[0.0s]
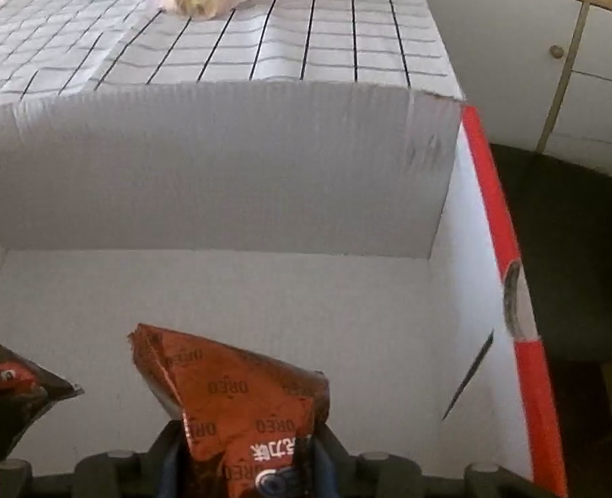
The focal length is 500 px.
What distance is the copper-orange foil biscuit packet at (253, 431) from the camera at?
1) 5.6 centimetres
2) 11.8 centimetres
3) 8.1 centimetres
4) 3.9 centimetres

2) 11.8 centimetres

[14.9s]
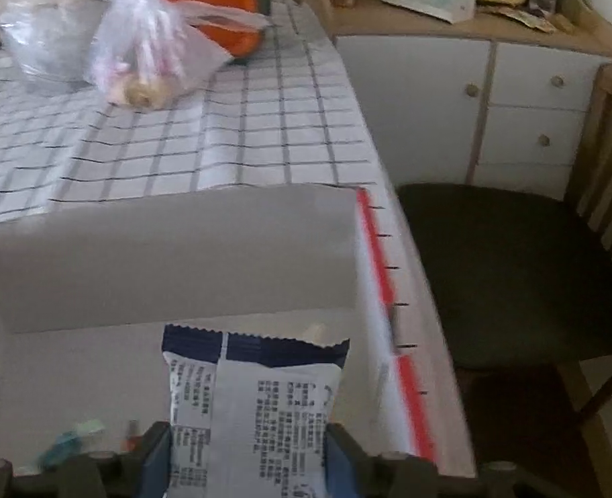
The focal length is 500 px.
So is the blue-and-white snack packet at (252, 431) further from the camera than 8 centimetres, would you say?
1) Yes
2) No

1) Yes

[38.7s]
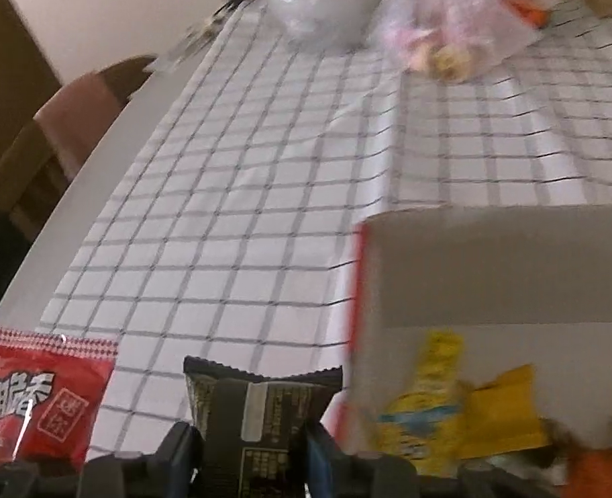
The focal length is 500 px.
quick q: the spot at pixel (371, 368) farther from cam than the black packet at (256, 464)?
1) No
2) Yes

2) Yes

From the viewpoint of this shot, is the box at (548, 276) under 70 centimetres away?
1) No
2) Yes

2) Yes

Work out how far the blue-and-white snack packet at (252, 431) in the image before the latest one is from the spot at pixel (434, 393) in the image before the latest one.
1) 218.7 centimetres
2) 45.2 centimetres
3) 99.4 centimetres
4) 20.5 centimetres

4) 20.5 centimetres

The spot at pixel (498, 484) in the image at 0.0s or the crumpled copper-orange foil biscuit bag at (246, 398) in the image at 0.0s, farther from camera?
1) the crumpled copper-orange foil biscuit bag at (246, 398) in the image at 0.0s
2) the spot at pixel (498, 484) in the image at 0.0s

1) the crumpled copper-orange foil biscuit bag at (246, 398) in the image at 0.0s

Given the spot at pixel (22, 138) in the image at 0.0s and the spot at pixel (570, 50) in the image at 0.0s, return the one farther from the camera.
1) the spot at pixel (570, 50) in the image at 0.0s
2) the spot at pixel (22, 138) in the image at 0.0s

1) the spot at pixel (570, 50) in the image at 0.0s

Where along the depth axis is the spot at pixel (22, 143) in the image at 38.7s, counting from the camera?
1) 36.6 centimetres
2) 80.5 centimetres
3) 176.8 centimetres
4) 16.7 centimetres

2) 80.5 centimetres

